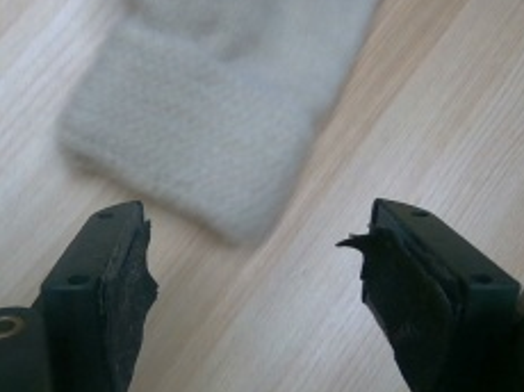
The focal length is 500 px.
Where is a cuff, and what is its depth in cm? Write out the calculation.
Pixel: (199, 147)
Edges: (84, 76), (295, 184)
Apparent span = √((295 - 84)² + (184 - 76)²) = 237 px
Real span ≈ 8.2 cm
Distance from the camera = focal length × real span / apparent span = 500 × 8.2 / 237 = 17.3 cm
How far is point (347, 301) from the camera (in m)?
0.172
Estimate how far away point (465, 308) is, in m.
0.076
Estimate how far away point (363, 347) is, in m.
0.170
